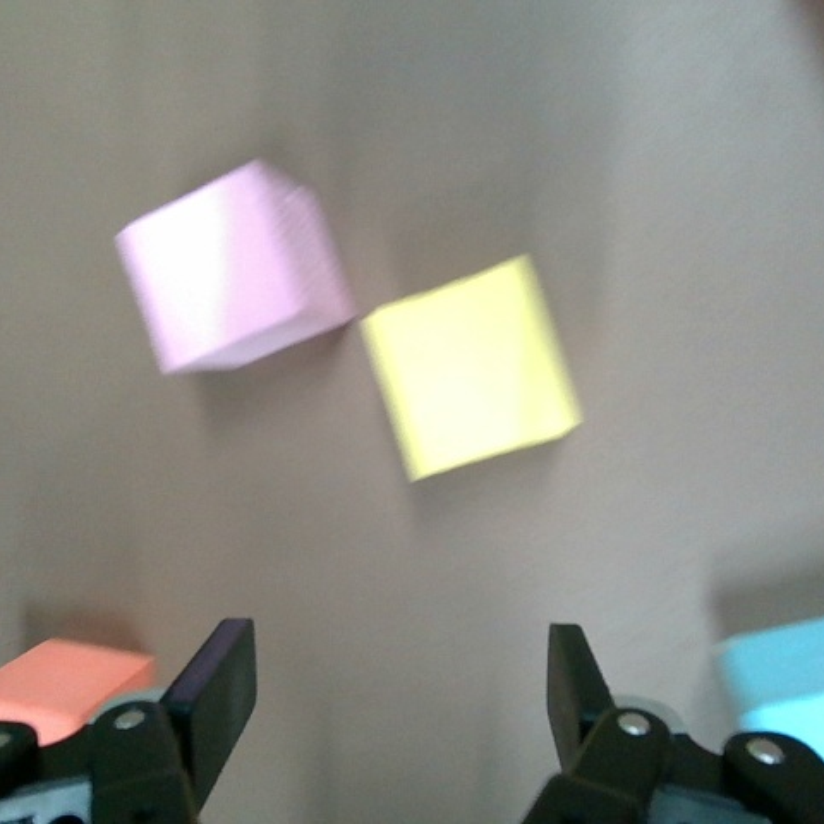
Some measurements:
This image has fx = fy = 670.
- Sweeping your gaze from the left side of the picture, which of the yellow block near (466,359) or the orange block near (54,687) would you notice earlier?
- The orange block.
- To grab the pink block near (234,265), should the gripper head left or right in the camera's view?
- Left.
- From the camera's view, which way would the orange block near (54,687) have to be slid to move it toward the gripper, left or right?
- Right.
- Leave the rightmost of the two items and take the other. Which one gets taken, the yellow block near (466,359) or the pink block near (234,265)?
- The pink block.
